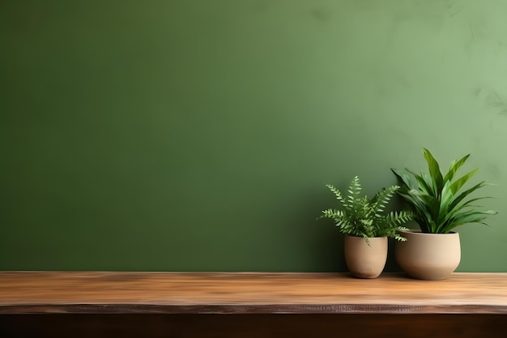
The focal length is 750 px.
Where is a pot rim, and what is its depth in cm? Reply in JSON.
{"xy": [425, 233], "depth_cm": 181.7}
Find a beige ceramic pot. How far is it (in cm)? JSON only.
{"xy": [428, 254], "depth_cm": 181.0}
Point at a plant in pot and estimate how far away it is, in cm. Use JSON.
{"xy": [436, 218], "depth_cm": 184.7}
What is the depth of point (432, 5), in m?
1.955
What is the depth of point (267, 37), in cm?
192.6
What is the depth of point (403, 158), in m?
1.949
